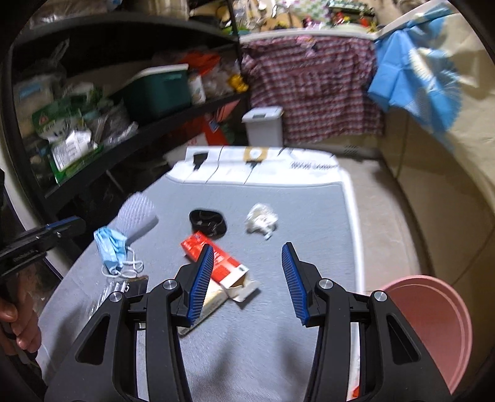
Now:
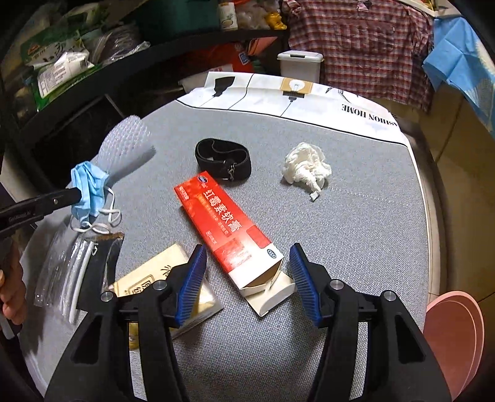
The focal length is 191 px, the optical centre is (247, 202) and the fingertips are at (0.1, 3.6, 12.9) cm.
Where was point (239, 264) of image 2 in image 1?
[224, 277]
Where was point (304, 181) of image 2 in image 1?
[259, 229]
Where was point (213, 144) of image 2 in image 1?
[200, 213]
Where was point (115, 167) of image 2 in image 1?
[131, 232]
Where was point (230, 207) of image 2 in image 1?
[217, 249]
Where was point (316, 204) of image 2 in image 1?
[269, 240]
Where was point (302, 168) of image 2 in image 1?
[258, 220]
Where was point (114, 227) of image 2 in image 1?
[139, 272]
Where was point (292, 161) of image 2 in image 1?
[250, 218]
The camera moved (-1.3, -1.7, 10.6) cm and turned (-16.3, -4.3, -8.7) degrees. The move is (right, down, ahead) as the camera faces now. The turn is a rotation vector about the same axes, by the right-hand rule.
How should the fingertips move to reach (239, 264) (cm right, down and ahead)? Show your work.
Same point in image 1: (224, 277)
Lens distortion: too large to triangulate
Depth ≈ 11.1 cm
Right of the camera = (x − centre x) × depth ÷ focal length = (239 − 247) × 11.1 ÷ 191 = -0.5 cm
Down from the camera = (y − centre y) × depth ÷ focal length = (264 − 202) × 11.1 ÷ 191 = 3.6 cm
From the fingertips = (right, down, depth) − fingertips = (-0.5, 3.6, 11.1) − (0.1, 3.6, 12.9) = (-0.6, 0.0, -1.8) cm
Is that point where the fingertips would close? yes
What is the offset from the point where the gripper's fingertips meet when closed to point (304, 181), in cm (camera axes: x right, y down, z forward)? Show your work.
Same point in image 1: (259, 229)
Lens distortion: too large to triangulate
Depth ≈ 17.0 cm
Right of the camera ≈ 5.3 cm
Down from the camera ≈ -1.9 cm
From the fingertips = (right, down, depth) − fingertips = (5.3, -1.9, 17.0) − (0.1, 3.6, 12.9) = (5.2, -5.5, 4.1) cm
Is that point where the fingertips would close? no
